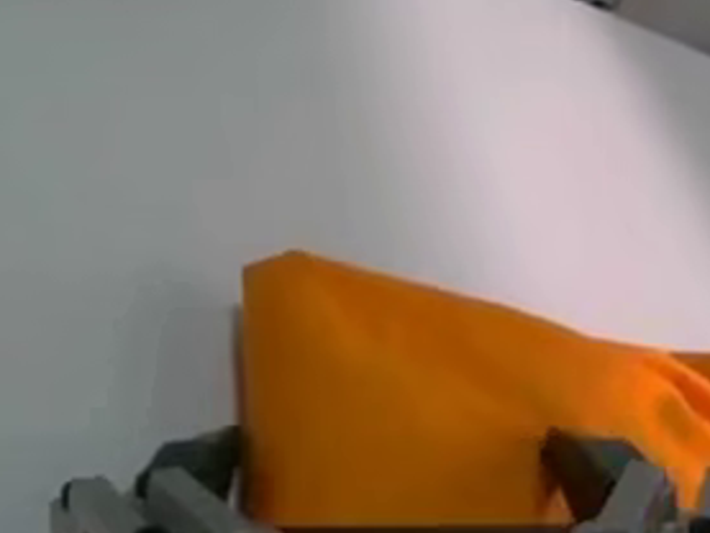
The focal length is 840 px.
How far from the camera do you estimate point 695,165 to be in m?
0.475

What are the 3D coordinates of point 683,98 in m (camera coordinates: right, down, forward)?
(0.211, -0.108, 0.536)

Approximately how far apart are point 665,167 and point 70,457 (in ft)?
1.185

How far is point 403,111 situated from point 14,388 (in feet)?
0.723

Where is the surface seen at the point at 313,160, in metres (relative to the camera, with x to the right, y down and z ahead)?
(-0.016, -0.041, 0.322)

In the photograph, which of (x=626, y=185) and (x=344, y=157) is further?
(x=626, y=185)

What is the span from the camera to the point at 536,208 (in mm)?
368

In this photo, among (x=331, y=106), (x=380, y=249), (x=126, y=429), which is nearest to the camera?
(x=126, y=429)

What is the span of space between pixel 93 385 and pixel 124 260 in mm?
45

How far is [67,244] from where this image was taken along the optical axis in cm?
24.4

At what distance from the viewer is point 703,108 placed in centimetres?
54.2

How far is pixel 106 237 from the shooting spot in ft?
0.825

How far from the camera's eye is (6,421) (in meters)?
0.200

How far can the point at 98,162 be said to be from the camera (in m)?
0.270

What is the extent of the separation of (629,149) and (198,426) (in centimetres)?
31.5

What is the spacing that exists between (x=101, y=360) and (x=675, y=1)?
2264 millimetres

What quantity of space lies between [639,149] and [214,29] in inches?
9.48

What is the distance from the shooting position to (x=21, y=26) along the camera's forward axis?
0.299 metres

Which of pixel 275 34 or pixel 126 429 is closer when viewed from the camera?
pixel 126 429

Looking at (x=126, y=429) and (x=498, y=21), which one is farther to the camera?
(x=498, y=21)

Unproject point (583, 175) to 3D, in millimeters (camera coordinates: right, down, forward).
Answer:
(111, -44, 407)

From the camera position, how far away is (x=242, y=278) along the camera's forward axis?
25.2 centimetres

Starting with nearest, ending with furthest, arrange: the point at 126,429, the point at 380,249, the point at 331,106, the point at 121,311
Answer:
1. the point at 126,429
2. the point at 121,311
3. the point at 380,249
4. the point at 331,106
